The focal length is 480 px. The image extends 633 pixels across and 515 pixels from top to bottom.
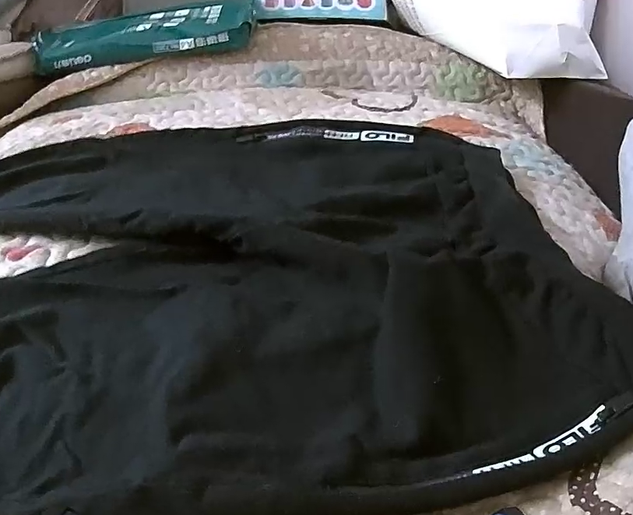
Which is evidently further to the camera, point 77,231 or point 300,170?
point 300,170

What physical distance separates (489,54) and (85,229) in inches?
20.83

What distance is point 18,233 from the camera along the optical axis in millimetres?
308

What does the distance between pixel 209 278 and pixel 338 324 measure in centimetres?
8.1

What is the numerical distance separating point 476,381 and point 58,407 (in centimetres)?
19.0

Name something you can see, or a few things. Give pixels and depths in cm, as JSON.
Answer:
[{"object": "green pack", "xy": [142, 36], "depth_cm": 59.9}, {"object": "pants", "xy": [214, 331], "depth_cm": 22.5}]

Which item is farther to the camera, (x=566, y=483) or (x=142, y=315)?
(x=142, y=315)

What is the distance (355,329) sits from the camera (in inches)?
9.01

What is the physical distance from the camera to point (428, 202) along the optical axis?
0.336 meters

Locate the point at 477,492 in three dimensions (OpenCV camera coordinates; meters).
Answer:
(0.062, 0.084, 0.156)

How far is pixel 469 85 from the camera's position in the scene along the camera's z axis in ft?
2.140

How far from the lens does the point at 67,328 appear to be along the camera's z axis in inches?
8.85

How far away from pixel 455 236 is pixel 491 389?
0.124 metres

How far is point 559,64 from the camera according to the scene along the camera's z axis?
532 mm

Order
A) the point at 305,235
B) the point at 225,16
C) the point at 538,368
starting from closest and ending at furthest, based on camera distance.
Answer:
1. the point at 538,368
2. the point at 305,235
3. the point at 225,16

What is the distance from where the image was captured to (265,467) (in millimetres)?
157

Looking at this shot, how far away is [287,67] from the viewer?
64.7 cm

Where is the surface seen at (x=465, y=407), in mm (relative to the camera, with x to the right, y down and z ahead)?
(66, 63, 194)
